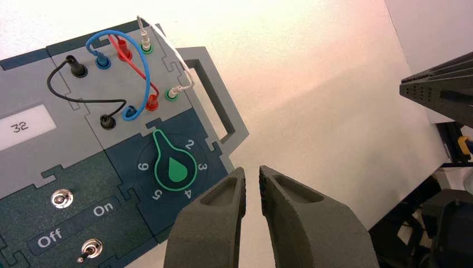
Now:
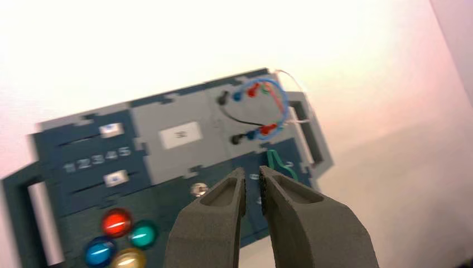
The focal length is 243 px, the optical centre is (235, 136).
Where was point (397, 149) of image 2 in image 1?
[330, 103]
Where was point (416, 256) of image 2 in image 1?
[353, 210]
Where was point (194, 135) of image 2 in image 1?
[43, 125]
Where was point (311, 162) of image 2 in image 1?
[223, 135]
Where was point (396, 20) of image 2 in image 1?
out of view
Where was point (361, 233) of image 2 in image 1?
on the gripper
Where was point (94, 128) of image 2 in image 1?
out of view
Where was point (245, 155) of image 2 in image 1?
[126, 141]
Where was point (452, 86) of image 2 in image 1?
[382, 26]
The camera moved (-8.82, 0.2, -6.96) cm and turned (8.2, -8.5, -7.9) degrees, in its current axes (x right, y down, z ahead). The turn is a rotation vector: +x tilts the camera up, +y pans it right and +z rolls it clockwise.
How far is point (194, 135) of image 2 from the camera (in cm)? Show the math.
Match in image 1: (43, 125)
Lens distortion: small
Corrected for the turn = (43, 125) rotated by (-8.2, 8.5, 7.9) degrees = (97, 138)
Disparity in x = 97 - 194 = -97 px
Pixels from centre = 97 - 235 = -138 px
Depth = (focal length × move right - pixels from centre × move ahead) / disparity = (243 × (-8.82) - (-138) × (-6.96)) / (-97) = (-2143.26 - 960.48) / (-97) = -3103.74 / (-97) = 32.0 cm
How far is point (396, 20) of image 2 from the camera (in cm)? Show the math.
Match in image 1: out of view, so can't triangulate
Estimated depth ≈ 55.7 cm
